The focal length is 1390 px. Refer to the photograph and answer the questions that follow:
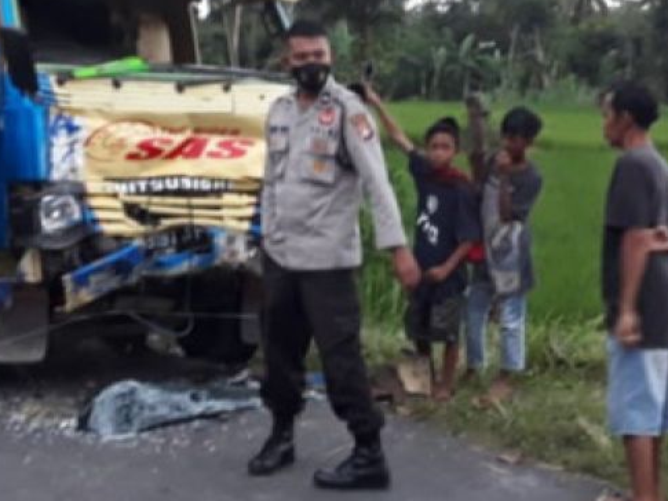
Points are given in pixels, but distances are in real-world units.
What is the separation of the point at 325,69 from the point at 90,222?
55.3 inches

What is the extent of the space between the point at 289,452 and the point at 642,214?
1.79 metres

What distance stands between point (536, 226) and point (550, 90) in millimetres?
36513

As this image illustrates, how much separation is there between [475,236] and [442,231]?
0.16m

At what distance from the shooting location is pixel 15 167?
609 centimetres

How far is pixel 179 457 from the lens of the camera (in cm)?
578

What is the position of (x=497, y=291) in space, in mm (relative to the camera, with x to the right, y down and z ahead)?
(752, 185, 6457)

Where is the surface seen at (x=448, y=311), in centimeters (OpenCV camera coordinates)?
(53, 28, 650)

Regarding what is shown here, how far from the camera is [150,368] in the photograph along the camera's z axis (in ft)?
24.0

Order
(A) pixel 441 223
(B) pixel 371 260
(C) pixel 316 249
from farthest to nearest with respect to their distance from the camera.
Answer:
1. (B) pixel 371 260
2. (A) pixel 441 223
3. (C) pixel 316 249

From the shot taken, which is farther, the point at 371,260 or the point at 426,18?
the point at 426,18

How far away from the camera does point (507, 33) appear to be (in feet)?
179

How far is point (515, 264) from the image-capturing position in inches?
251

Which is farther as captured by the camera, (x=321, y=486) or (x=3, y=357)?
(x=3, y=357)

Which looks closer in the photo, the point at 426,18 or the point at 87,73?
the point at 87,73

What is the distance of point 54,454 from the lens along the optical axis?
19.0 feet

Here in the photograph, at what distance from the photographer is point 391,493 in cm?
539

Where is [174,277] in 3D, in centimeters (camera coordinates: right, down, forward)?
(-74, 12, 640)

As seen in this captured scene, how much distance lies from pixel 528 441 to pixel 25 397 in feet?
7.88

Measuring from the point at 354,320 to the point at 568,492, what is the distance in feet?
3.46

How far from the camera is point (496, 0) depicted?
54.6 metres

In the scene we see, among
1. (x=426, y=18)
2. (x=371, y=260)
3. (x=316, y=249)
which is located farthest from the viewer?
(x=426, y=18)

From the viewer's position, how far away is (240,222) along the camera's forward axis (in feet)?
20.9
